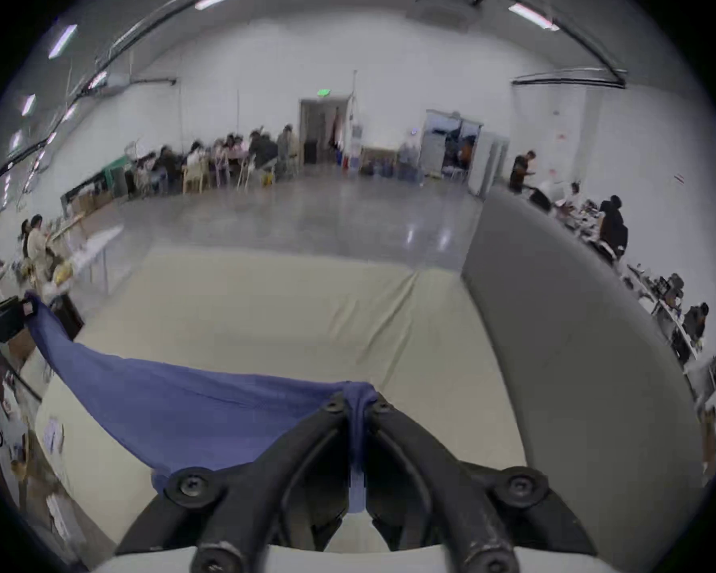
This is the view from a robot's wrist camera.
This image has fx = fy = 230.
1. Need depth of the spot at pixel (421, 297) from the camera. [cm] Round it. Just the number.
99
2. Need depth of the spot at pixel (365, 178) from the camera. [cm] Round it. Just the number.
552
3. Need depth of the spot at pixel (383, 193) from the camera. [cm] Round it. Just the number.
439
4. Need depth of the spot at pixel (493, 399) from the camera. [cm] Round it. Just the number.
60
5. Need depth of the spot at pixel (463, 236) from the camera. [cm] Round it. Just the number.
303
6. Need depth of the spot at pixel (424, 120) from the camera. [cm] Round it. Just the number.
499
